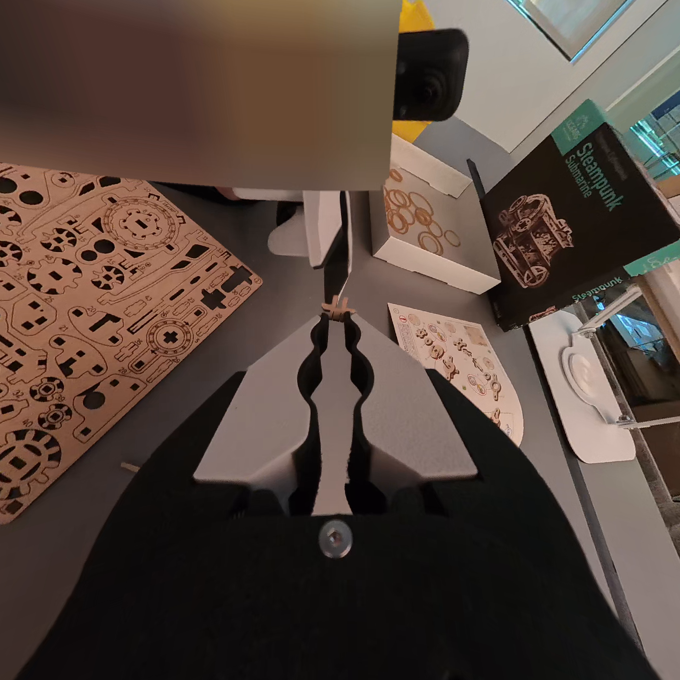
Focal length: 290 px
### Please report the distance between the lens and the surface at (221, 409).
8.1 cm

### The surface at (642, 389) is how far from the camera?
211.1 cm

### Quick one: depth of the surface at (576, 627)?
4.1 cm

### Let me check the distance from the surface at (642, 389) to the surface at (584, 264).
273.3 cm

